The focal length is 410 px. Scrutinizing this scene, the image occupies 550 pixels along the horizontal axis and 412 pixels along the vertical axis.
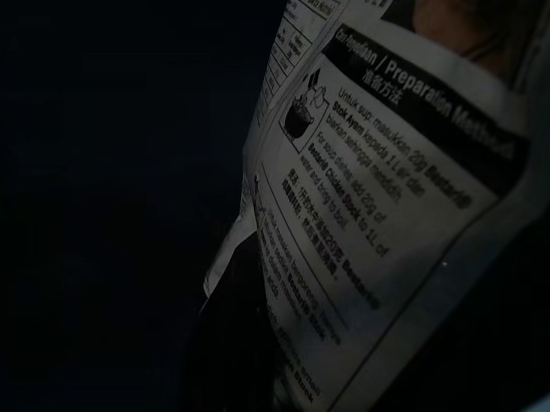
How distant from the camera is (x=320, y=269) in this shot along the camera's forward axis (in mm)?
67

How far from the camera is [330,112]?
0.238 feet

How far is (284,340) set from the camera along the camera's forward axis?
0.070 meters

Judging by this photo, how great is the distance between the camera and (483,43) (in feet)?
0.234

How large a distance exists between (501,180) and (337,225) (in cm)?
2.7

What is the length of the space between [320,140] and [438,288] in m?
0.033

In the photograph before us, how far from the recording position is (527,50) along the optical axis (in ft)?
0.208

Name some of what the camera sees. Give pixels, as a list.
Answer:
- printed food packet (395, 214)

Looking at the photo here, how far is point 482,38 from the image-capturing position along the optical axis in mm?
72

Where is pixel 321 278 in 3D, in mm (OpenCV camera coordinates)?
(8, 12, 66)

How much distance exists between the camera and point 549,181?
59mm

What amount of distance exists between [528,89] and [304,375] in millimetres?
58

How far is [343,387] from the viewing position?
0.067 m

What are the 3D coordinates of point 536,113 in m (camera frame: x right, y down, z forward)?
(0.041, -0.014, 0.063)
